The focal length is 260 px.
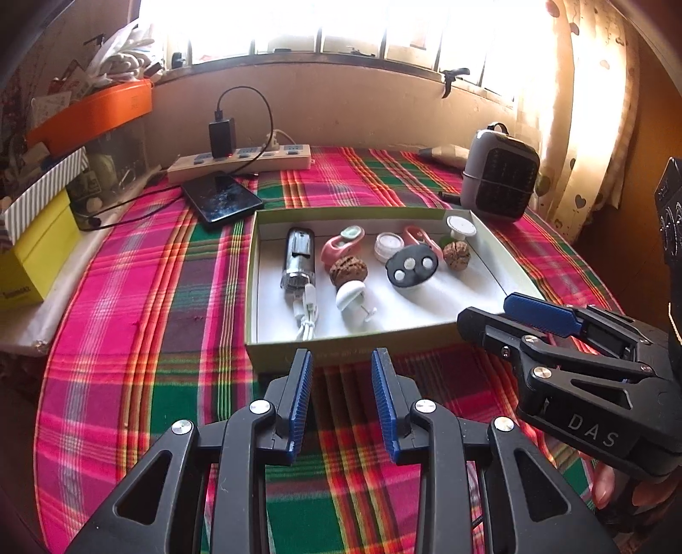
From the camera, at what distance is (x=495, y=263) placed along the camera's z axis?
24.5 cm

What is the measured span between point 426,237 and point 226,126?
35.6 centimetres

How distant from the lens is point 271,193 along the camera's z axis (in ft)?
1.080

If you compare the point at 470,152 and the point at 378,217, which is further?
the point at 470,152

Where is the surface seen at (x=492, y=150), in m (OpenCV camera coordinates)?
(0.199, -0.182, 0.266)

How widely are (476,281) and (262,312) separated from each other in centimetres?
20.4

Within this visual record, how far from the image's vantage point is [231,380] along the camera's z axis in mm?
155

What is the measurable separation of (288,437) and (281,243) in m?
0.209

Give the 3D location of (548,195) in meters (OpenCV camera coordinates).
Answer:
(0.456, -0.206, 0.414)

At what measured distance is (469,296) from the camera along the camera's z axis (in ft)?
0.739

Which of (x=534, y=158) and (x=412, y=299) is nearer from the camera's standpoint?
(x=412, y=299)

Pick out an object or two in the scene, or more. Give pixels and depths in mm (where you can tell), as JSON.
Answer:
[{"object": "white cable", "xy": [308, 313]}, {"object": "phone", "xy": [221, 200], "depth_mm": 295}, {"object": "power strip", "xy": [238, 162], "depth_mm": 366}, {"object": "small white jar", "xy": [389, 244], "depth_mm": 237}, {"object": "curtain", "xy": [596, 106]}, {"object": "shallow green-rimmed box", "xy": [366, 347]}]

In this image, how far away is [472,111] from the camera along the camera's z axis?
0.499 metres

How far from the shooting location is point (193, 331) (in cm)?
17.6

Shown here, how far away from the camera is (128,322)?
6.71 inches

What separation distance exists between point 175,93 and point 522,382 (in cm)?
66.7

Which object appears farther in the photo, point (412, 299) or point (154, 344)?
point (412, 299)

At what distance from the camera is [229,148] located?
1.204ft
